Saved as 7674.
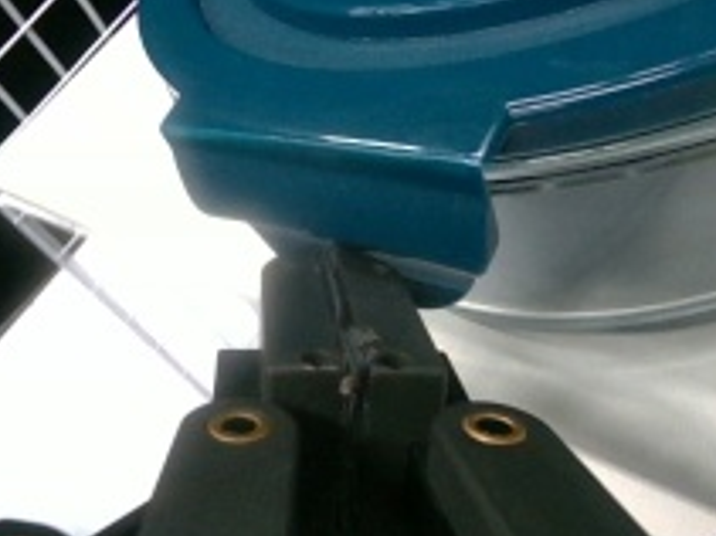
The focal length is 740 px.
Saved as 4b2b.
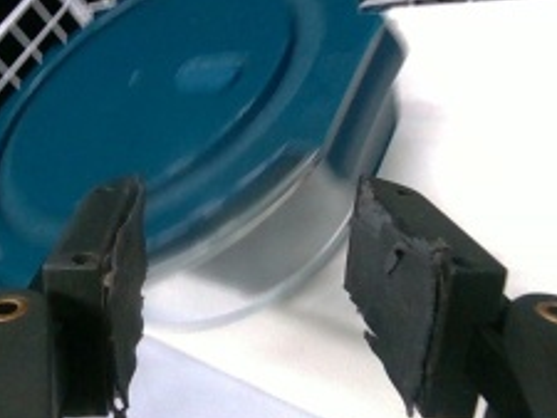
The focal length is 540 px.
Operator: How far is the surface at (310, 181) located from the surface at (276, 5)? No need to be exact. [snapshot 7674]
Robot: 4 cm
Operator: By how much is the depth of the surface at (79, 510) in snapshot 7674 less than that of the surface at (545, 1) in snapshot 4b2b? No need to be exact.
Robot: 9 cm
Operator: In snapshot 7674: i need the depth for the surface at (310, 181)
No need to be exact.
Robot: 10 cm
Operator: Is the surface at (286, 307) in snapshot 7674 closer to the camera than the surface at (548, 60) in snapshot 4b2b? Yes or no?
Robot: yes
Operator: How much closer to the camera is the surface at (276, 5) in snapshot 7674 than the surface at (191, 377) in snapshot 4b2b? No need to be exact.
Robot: 29 cm
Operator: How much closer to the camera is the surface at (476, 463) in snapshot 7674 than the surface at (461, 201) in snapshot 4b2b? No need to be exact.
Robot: 34 cm
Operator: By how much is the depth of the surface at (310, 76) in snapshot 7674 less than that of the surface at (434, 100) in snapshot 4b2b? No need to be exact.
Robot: 37 cm
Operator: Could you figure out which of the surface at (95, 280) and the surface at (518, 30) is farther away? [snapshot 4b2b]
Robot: the surface at (518, 30)
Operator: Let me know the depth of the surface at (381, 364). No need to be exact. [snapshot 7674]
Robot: 8 cm
